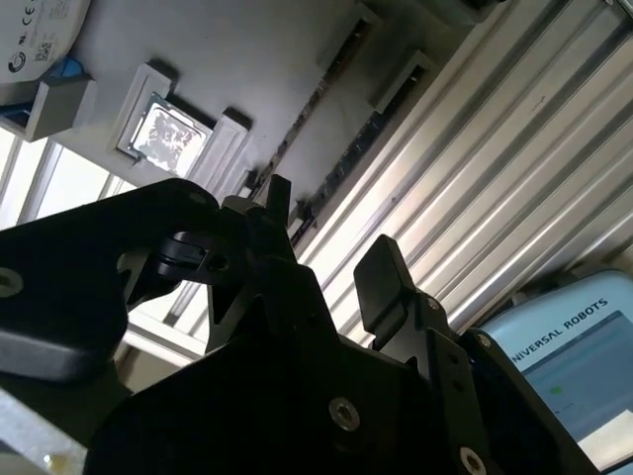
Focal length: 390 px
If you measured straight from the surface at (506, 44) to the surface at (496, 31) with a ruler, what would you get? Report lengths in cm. About 1.0 cm, straight-line.
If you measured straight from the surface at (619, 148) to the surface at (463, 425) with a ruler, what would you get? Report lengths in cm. About 25.5 cm, straight-line.
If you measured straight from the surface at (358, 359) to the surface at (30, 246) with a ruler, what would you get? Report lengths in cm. About 6.7 cm, straight-line.
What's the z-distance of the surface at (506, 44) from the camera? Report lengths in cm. The camera is 21.6 cm from the surface at (506, 44).
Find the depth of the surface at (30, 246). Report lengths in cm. I'd estimate 7.0 cm.
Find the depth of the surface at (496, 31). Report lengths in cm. Approximately 21.3 cm.
